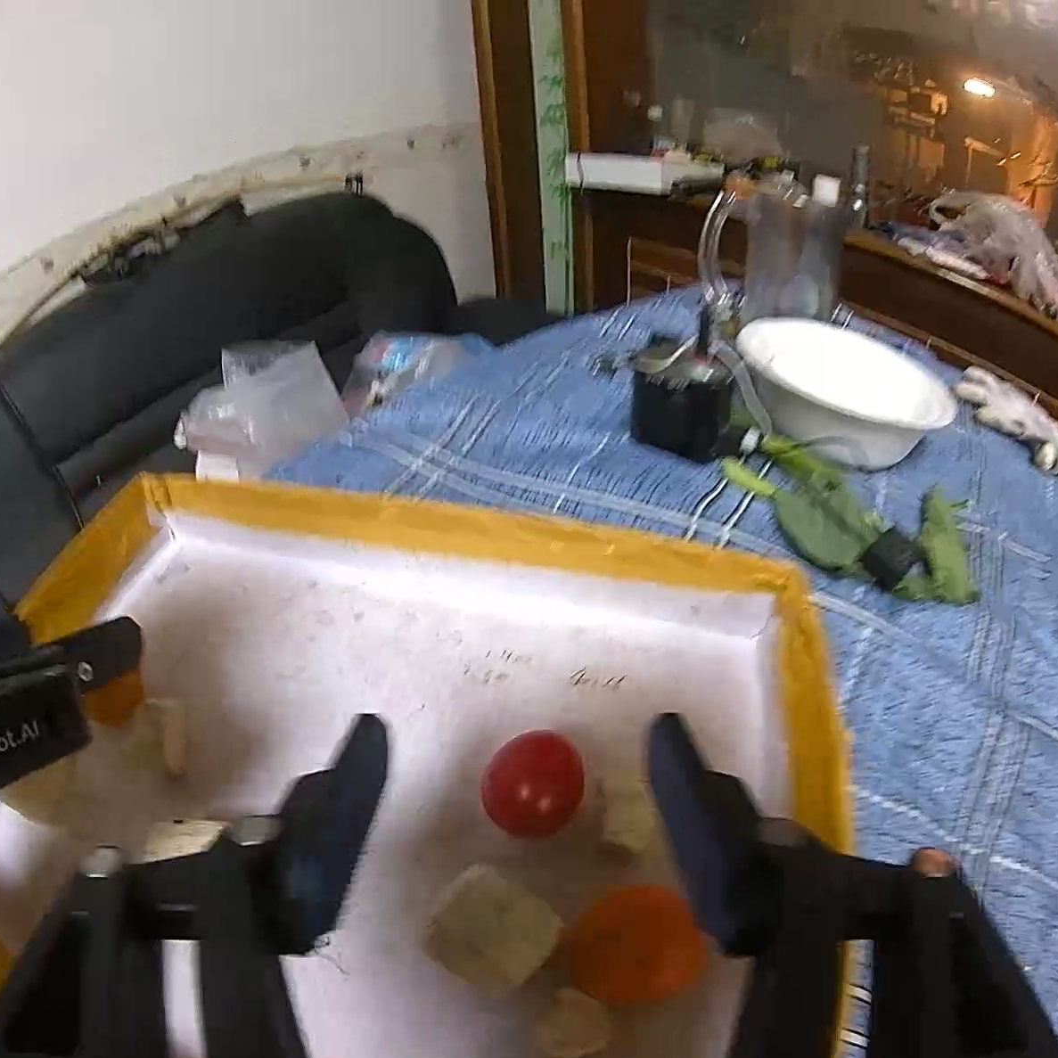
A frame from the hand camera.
If the image were rotated by four quarter turns, would the white bowl @ (856, 388) sit on the left or right?
right
If you cut the photo in half but wanted to keep the white bowl @ (856, 388), which half would you throw away, right or left?
left
